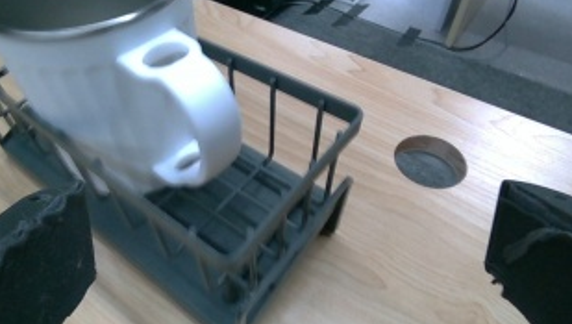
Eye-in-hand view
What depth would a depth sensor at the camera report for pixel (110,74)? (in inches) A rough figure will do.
6 inches
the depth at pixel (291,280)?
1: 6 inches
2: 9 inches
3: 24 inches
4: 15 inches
2
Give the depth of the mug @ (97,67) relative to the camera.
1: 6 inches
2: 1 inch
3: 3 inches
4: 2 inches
1
